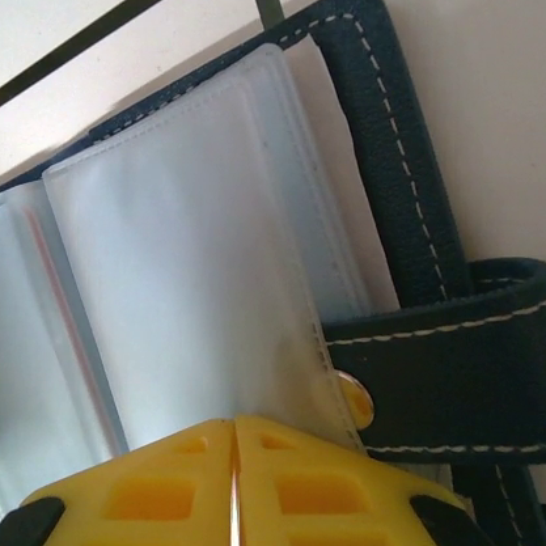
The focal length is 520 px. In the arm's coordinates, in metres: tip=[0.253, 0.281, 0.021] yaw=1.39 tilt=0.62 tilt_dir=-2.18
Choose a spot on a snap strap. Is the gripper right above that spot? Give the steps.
Snap strap: at (473, 352)
Going straight down, the gripper lands at: (263, 417)
Gap right in the image: about 0.038 m
Gap up in the image: about 0.026 m
Image right, in the arm's axes = (cos(yaw), sin(yaw)) = (cos(1.39), sin(1.39)) = (0.180, 0.984)
Image up, in the arm's axes = (-sin(yaw), cos(yaw)) = (-0.984, 0.180)
Move = gap right * image right + gap up * image up = 0.038 * (0.180, 0.984) + 0.026 * (-0.984, 0.180) = (-0.019, 0.042) m
Target = tip + move = (0.253, 0.281) + (-0.019, 0.042) = (0.234, 0.323) m
Length of the move = sqrt((-0.019)^2 + 0.042^2) = 0.046 m
Lined up (within 0.02 m)? 0.046 >= 0.02, so no
